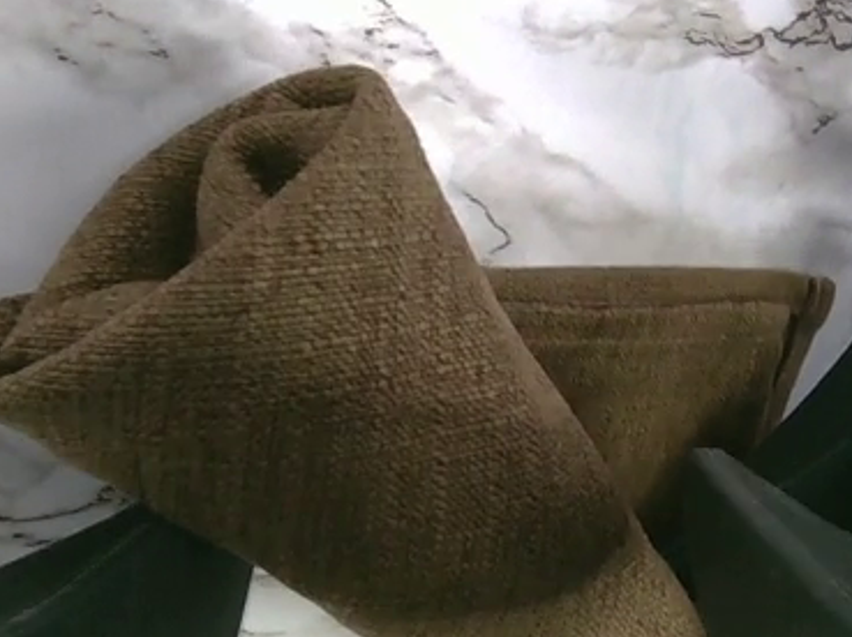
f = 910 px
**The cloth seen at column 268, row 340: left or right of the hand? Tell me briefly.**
Should be left.

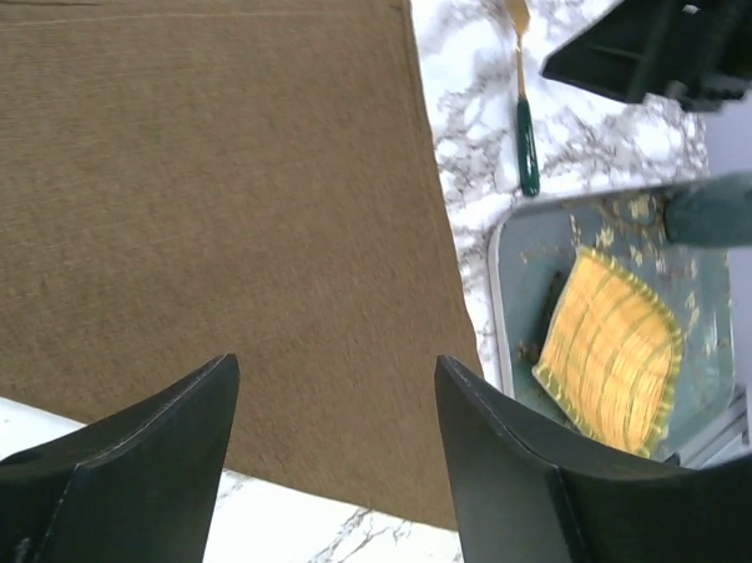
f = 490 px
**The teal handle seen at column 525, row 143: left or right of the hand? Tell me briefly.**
Should be right.

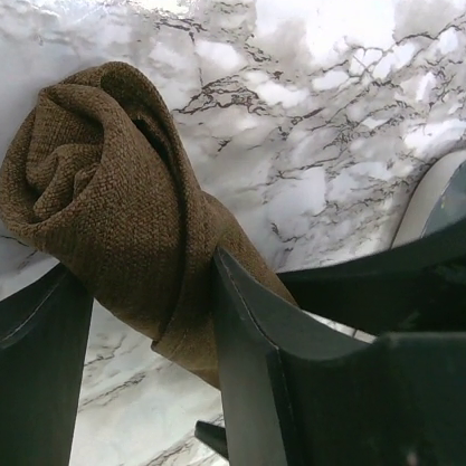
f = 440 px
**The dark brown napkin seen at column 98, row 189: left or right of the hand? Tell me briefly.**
Should be left.

